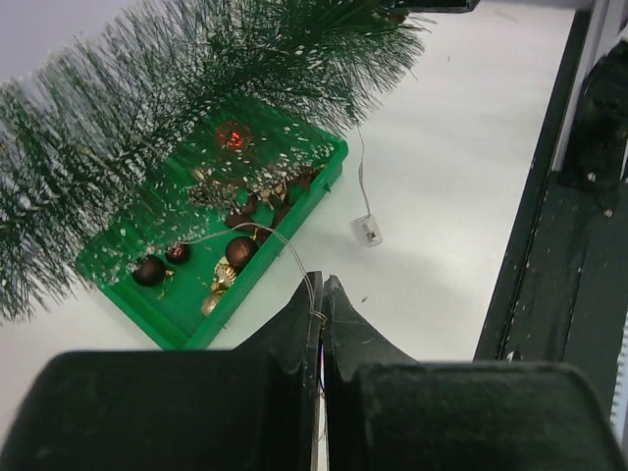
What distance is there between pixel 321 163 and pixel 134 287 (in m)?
0.342

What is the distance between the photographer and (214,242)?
0.590 meters

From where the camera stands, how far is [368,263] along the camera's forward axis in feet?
1.753

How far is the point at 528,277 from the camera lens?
484mm

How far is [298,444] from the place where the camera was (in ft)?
0.221

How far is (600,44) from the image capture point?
0.605m

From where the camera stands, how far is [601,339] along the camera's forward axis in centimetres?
43.7

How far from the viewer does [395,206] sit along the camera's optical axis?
22.10 inches

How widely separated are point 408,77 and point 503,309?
41.4 centimetres

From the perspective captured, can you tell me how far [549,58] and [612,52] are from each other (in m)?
0.210

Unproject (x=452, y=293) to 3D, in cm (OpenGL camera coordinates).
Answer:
(17.4, -7.5, -49.6)

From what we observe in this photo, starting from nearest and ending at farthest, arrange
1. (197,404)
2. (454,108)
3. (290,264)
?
(197,404) → (290,264) → (454,108)

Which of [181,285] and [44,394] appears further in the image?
[181,285]

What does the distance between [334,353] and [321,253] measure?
47.7 cm

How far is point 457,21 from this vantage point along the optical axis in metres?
0.687

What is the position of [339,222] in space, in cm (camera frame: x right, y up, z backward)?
(3.0, 2.1, -56.9)

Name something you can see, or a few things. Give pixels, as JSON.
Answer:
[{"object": "thin wire", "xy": [284, 241]}]

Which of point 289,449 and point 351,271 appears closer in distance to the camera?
point 289,449
